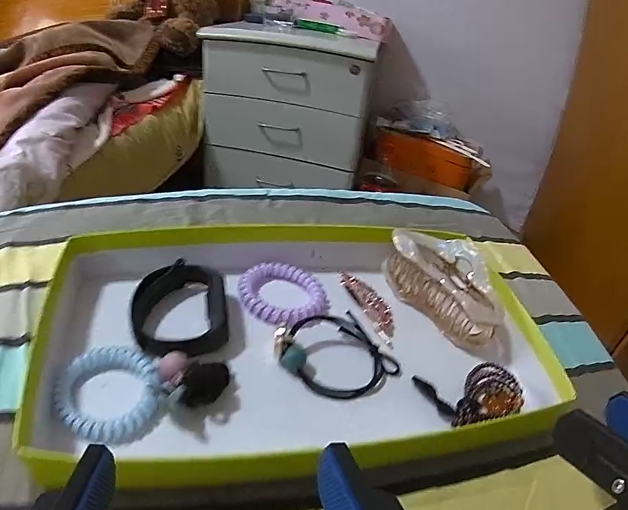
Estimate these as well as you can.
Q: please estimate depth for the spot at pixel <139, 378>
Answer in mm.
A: Looks like 193 mm.
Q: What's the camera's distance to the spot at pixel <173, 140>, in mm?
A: 938 mm, roughly.
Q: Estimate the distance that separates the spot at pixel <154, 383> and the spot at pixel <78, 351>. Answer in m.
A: Roughly 0.053 m in a straight line.
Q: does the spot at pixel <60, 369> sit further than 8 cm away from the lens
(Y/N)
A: Y.
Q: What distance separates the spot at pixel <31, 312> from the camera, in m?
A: I'd say 0.215 m.
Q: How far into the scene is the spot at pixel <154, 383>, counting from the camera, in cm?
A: I'd estimate 18.4 cm.
